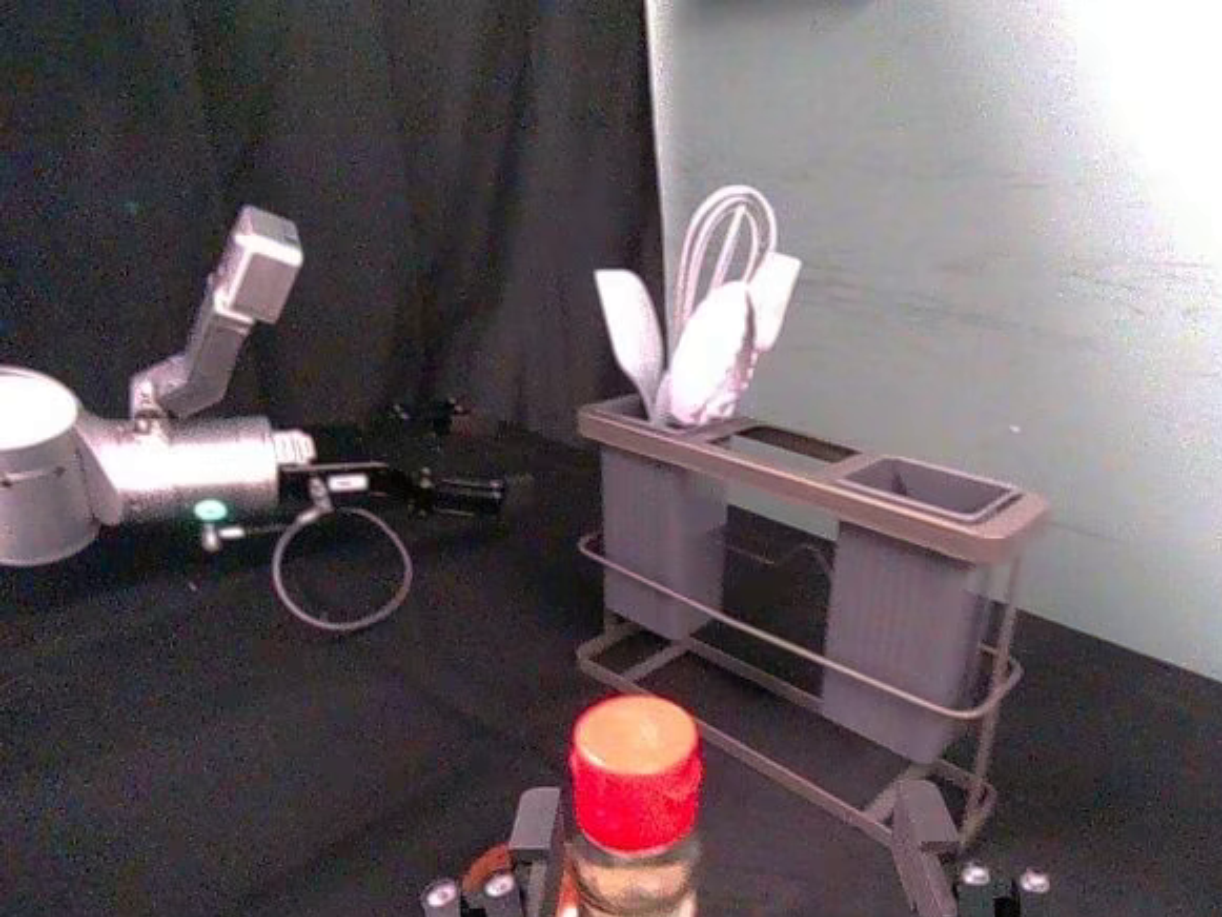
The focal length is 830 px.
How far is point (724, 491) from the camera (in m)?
0.45
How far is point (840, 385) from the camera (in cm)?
99.6
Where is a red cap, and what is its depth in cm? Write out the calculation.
Position in the image: (638, 747)
Edge pixels: (636, 697), (636, 850)
Apparent size = 850 - 697 = 153 px
Real size ≈ 3.6 cm
Depth = focal length * real size / apparent size = 830 * 3.6 / 153 = 19.5 cm
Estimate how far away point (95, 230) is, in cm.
74.3
